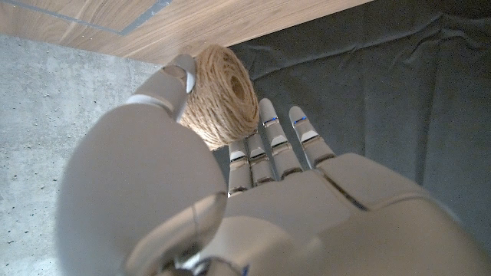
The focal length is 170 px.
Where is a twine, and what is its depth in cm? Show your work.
Pixel: (220, 115)
Endpoints: (192, 92), (257, 109)
Size in the image = √((257 - 192)² + (109 - 92)²) = 67 px
Real size ≈ 4.8 cm
Depth = focal length × real size / size in the image = 170 × 4.8 / 67 = 12.2 cm
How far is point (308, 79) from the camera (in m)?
0.43
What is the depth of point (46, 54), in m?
0.49
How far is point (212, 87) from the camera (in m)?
0.11
